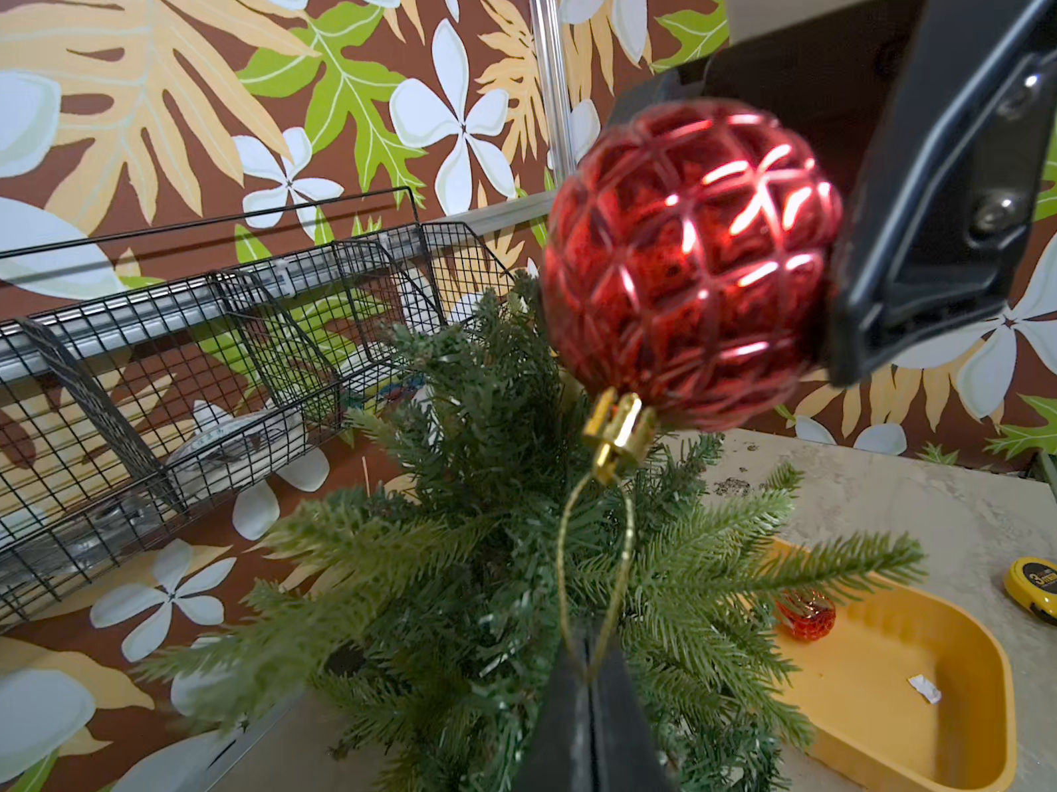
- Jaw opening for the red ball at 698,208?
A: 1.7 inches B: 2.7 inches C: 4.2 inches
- A: 1.7 inches
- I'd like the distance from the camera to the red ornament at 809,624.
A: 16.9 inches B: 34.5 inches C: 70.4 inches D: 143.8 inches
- A: 16.9 inches
